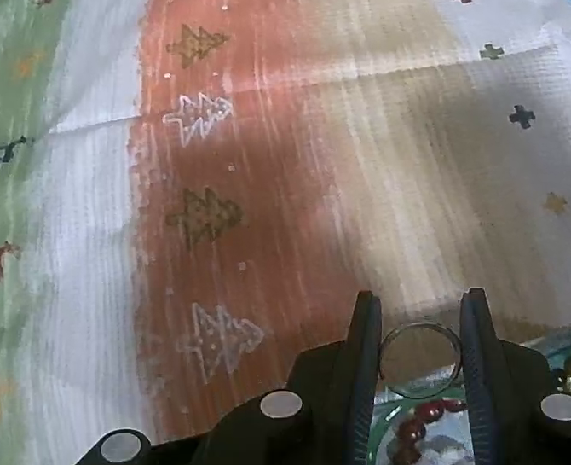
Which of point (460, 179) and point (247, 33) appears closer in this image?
point (460, 179)

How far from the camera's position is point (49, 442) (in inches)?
9.45

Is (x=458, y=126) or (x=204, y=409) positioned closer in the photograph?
(x=204, y=409)

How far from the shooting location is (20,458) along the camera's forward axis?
0.238m

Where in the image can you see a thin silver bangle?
(421,358)

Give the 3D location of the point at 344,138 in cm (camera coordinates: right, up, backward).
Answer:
(3.3, 5.3, -29.5)

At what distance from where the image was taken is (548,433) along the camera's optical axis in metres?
0.067

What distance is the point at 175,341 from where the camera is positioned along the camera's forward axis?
25.3 cm

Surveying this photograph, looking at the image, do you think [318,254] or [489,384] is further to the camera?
[318,254]

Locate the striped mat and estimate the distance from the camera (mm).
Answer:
[325,28], 332 mm

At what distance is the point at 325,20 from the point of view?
0.336m

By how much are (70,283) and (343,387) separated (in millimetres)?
233

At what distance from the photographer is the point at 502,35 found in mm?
311

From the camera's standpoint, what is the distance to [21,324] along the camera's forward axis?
271mm

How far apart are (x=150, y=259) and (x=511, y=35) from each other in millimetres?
268

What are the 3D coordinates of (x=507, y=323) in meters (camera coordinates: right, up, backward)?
(0.107, -0.047, -0.240)

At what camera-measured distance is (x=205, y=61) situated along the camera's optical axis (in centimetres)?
33.0

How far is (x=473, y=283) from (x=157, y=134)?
0.659 ft

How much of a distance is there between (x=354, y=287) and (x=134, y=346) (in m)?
0.116
